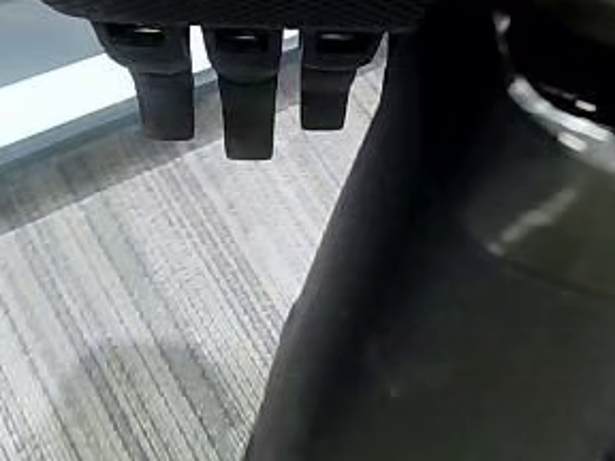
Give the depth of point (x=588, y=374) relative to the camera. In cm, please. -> Looks like 7.4 cm.
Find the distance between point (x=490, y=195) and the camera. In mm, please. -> 64 mm.
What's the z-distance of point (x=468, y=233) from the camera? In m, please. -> Around 0.067 m.
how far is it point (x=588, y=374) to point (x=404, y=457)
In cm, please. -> My estimate is 2.5 cm.
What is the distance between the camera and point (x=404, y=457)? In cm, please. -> Depth: 8.6 cm.
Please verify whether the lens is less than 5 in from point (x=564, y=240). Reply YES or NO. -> YES
